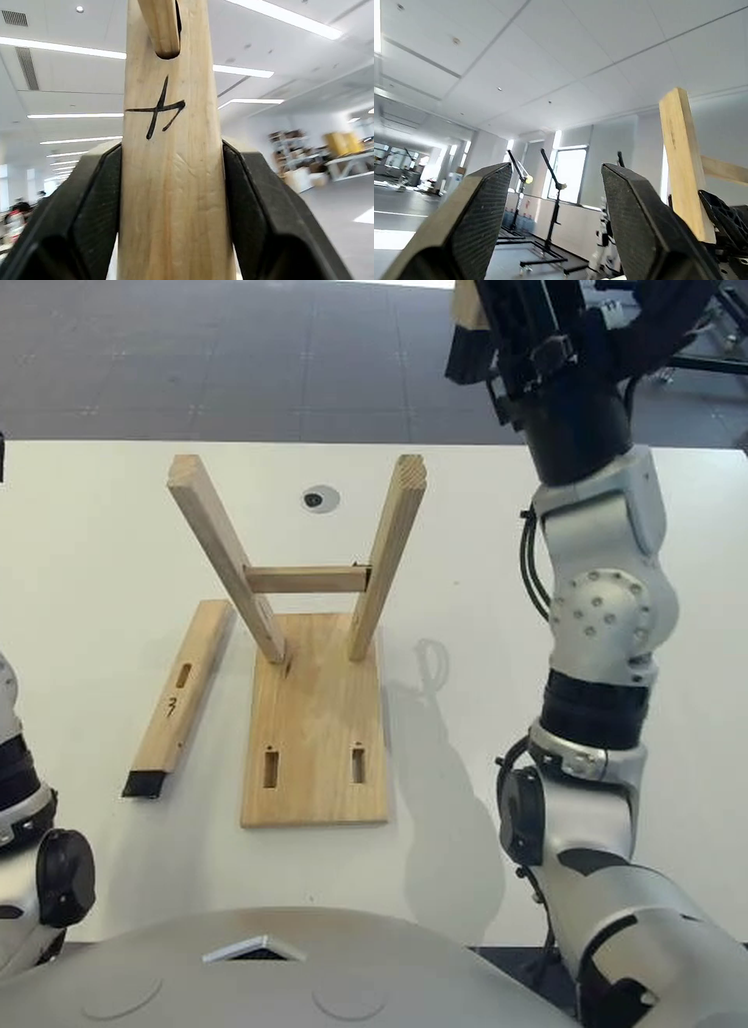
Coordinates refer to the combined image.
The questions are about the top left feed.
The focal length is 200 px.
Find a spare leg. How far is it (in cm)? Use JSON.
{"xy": [170, 94], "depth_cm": 8.7}
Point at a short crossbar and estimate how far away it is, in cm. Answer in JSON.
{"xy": [155, 1], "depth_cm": 6.8}
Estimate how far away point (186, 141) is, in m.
0.08
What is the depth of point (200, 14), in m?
0.10
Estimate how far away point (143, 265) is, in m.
0.07
